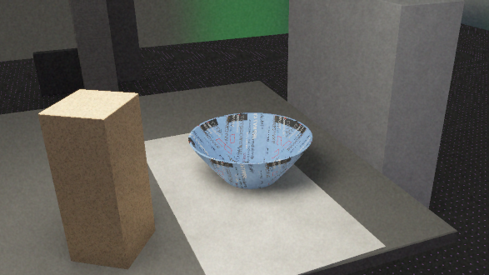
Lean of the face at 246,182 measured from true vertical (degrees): 38
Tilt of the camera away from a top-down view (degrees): 66
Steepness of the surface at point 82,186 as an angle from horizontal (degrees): 90
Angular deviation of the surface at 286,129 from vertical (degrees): 35
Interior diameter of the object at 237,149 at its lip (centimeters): 24
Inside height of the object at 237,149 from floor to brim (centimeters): 9
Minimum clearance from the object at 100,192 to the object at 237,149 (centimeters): 13
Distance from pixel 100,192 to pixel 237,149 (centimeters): 41
